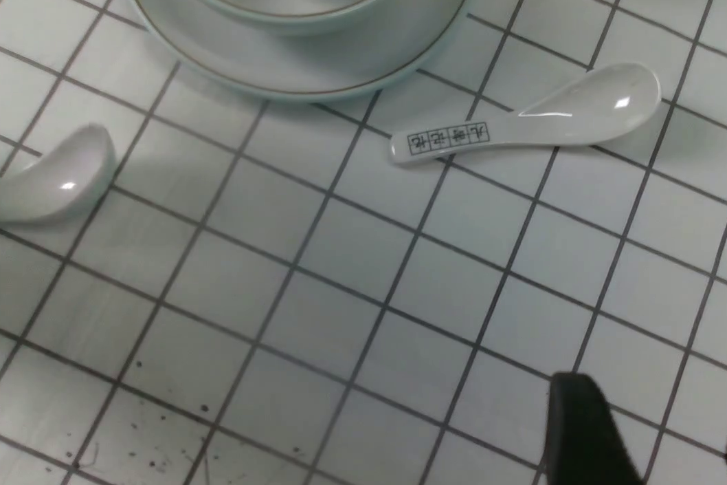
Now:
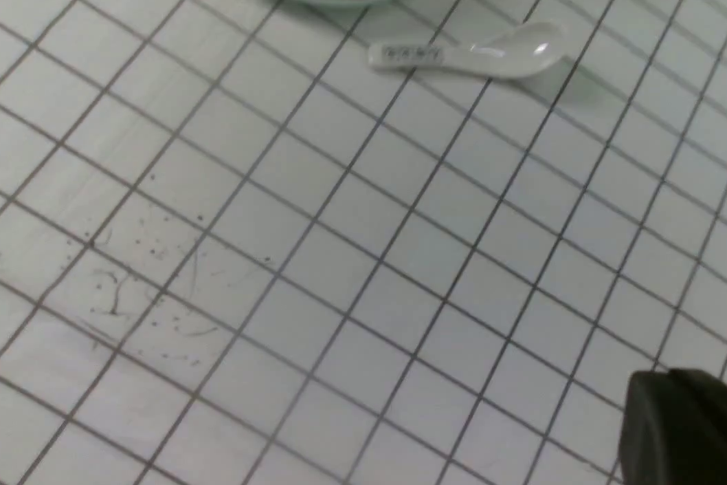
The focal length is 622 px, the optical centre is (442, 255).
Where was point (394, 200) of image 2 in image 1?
[452, 338]
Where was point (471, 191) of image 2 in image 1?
[553, 308]
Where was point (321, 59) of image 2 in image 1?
[331, 165]
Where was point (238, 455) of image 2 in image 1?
out of view
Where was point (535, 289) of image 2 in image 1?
[661, 435]
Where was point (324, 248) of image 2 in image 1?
[368, 416]
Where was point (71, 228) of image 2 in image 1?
[49, 449]
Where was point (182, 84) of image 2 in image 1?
[160, 235]
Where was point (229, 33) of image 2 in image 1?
[210, 154]
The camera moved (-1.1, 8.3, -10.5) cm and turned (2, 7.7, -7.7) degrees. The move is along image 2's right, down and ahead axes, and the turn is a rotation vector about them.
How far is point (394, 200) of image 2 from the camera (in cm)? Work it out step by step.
Same point in image 1: (452, 338)
Lens distortion: small
With the camera's turn undone = (452, 338) rotated by (-2, -7.7, 7.7) degrees = (355, 356)
Parallax in y = 356 - 200 = 156 px
Pixels from centre = 356 - 255 = 101 px
Depth = (focal length · move down - pixels from centre · move ahead) / parallax = (622 · 8.3 - 101 · (-10.5)) / 156 = (5162.6 - (-1060.5)) / 156 = 6223.1 / 156 = 39.9 cm
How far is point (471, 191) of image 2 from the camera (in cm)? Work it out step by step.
Same point in image 1: (553, 308)
Lens distortion: small
With the camera's turn undone = (553, 308) rotated by (-2, -7.7, 7.7) degrees = (459, 338)
Parallax in y = 338 - 191 = 147 px
Pixels from centre = 338 - 255 = 83 px
Depth = (focal length · move down - pixels from centre · move ahead) / parallax = (622 · 8.3 - 83 · (-10.5)) / 147 = (5162.6 - (-871.5)) / 147 = 6034.1 / 147 = 41.0 cm
